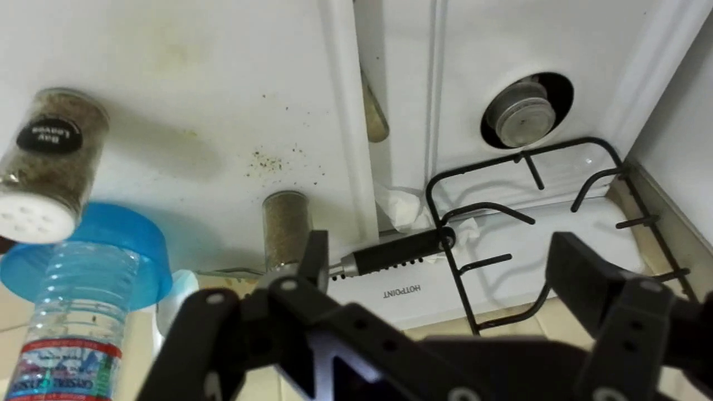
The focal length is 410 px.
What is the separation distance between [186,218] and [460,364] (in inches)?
12.98

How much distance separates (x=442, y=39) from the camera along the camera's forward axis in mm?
341

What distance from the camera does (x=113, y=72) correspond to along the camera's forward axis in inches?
9.88

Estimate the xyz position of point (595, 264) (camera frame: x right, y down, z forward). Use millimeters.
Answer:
(74, 20, 129)

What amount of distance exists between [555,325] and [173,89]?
48.5cm

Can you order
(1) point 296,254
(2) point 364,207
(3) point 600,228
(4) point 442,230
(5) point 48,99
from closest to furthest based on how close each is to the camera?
(5) point 48,99 < (1) point 296,254 < (2) point 364,207 < (4) point 442,230 < (3) point 600,228

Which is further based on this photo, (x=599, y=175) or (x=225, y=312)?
(x=599, y=175)

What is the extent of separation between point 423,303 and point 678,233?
0.31 m

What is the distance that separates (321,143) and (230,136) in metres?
0.07

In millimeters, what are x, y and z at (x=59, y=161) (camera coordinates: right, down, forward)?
(-162, -22, 220)

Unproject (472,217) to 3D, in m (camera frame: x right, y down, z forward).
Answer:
(0.135, 0.018, 0.491)

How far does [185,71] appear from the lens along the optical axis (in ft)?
0.85

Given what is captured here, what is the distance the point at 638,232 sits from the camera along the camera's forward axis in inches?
20.17

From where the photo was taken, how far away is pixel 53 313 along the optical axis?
29.0cm

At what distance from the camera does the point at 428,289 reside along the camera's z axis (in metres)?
0.49

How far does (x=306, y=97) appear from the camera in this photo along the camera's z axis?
0.958 ft

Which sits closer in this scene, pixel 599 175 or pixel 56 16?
pixel 56 16

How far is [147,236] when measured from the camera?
1.111 ft

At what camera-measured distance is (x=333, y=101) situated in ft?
0.98

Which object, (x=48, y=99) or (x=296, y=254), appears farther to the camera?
(x=296, y=254)

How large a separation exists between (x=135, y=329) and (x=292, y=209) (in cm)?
37.3

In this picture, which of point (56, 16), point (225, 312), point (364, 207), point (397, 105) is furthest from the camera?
point (364, 207)

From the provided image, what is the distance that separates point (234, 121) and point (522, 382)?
263 mm
